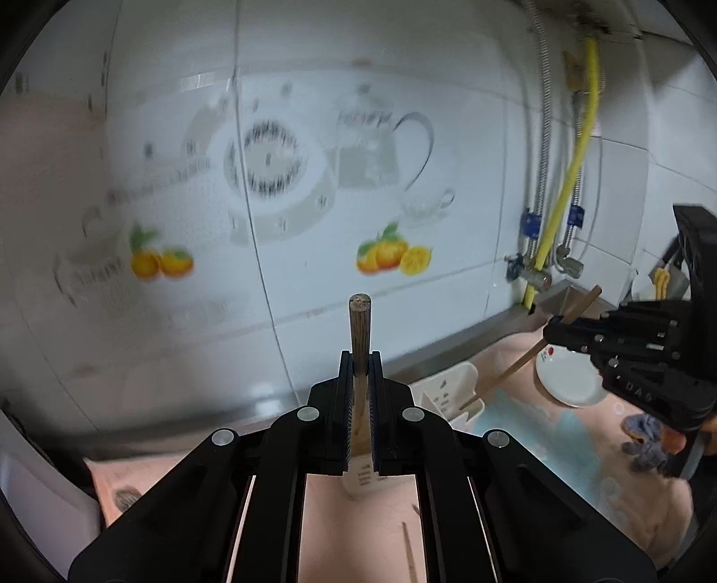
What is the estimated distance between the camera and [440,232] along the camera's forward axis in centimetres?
31.8

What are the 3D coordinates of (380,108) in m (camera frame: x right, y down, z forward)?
(0.019, -0.173, 0.223)

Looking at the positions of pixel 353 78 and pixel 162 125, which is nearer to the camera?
pixel 162 125

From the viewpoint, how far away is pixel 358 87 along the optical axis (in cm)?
20.5

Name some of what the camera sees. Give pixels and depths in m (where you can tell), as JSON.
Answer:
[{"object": "grey rag", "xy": [646, 442]}, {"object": "white plate", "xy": [566, 383], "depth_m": 0.404}, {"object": "wooden chopstick", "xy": [360, 321]}]

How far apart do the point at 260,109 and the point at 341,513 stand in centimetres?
45.3

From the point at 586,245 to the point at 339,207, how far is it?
0.579 m

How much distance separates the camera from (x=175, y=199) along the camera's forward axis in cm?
18.5

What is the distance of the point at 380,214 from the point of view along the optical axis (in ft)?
0.900

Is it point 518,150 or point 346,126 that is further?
point 518,150

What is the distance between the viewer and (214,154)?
0.605ft

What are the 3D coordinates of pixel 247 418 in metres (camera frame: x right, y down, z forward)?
(-0.139, 0.156, 0.290)

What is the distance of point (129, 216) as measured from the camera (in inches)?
6.65

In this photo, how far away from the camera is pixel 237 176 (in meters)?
0.202

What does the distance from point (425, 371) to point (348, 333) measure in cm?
13.7

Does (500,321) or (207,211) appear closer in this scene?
(207,211)

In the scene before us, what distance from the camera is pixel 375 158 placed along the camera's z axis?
246mm

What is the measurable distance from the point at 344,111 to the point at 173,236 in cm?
18.7
